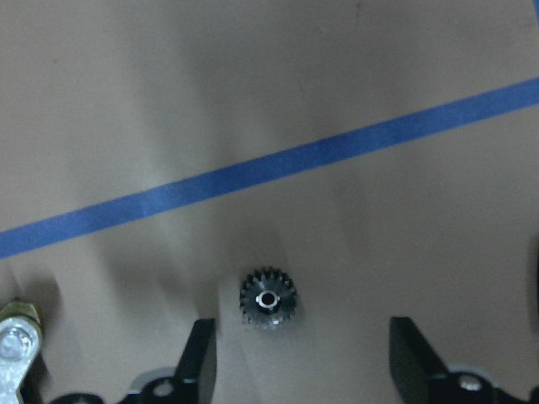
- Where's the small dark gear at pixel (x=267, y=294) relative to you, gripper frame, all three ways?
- Looks like 1.3 cm left, 1.1 cm up and 1.7 cm forward.
